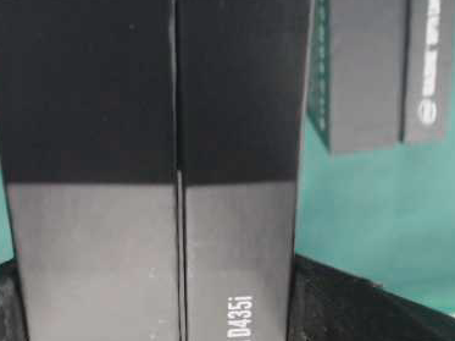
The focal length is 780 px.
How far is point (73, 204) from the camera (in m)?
0.14
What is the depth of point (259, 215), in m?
0.14
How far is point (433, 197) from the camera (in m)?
0.48
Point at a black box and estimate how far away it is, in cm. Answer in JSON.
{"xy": [247, 4], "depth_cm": 12.1}
